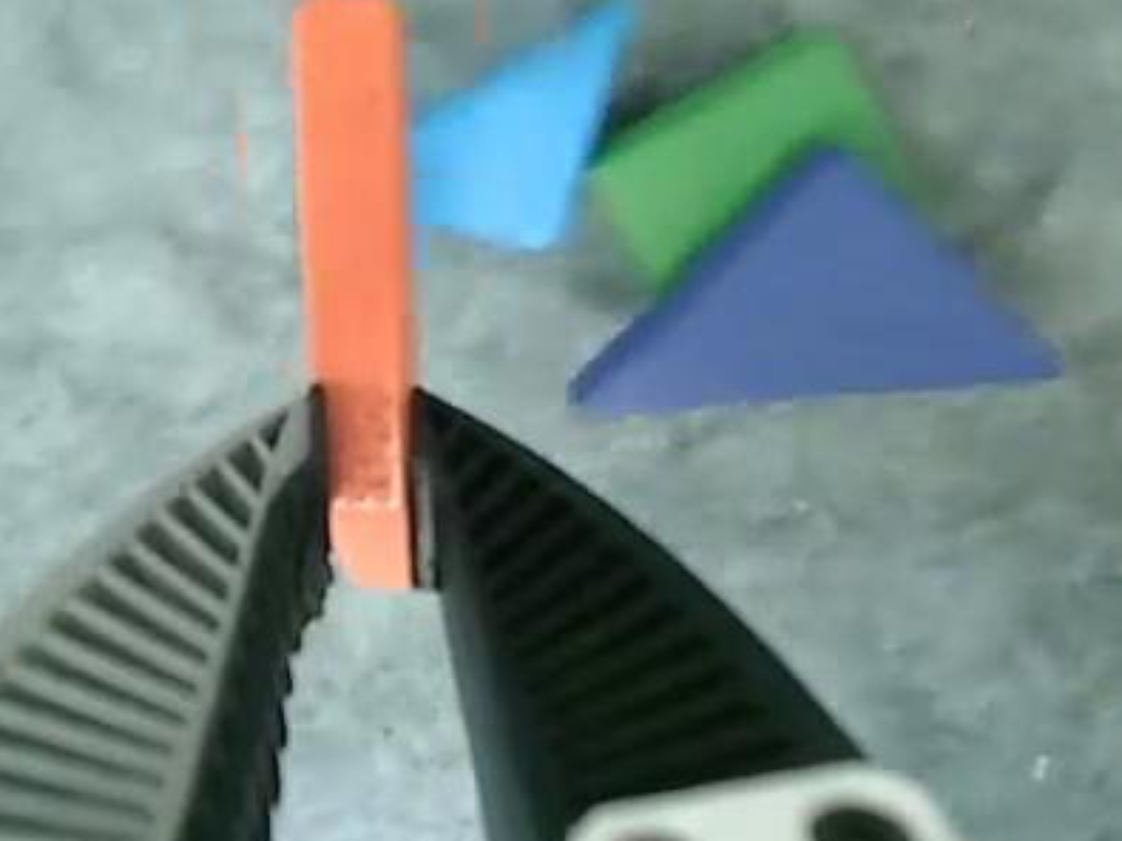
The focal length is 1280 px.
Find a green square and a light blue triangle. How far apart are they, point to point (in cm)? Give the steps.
Green square: at (680, 177), depth ≈ 16.4 cm
Light blue triangle: at (504, 149), depth ≈ 16.2 cm
Gap in the image plane ≈ 2.3 cm
Depth gap = 16.4 − 16.2 = 0.2 cm
Distance = √(gap in the image plane² + depth gap²) = √(2.3² + 0.2²) = 2.3 cm
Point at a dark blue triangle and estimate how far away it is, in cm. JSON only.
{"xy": [825, 296], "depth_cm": 16.4}
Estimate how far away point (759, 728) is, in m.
0.087
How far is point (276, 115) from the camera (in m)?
0.169
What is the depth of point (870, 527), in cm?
19.7
